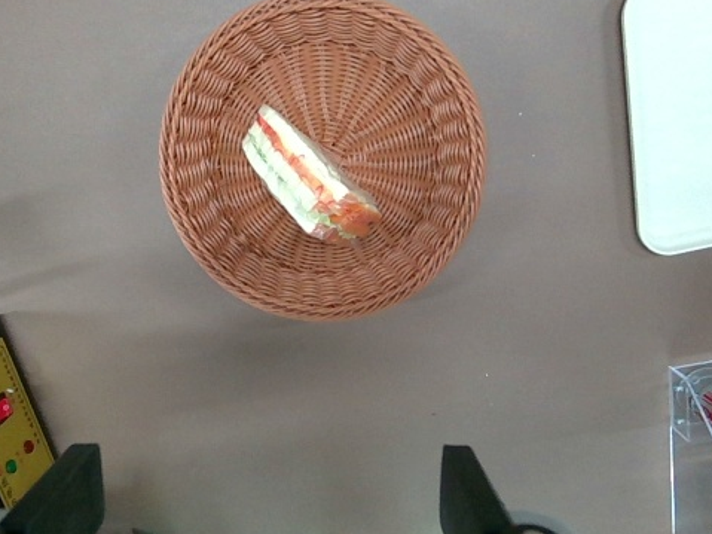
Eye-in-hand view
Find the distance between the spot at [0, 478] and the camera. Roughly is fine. approx. 55 cm
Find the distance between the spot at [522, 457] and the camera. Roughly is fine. approx. 66 cm
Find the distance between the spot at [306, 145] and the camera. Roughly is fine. approx. 48 cm
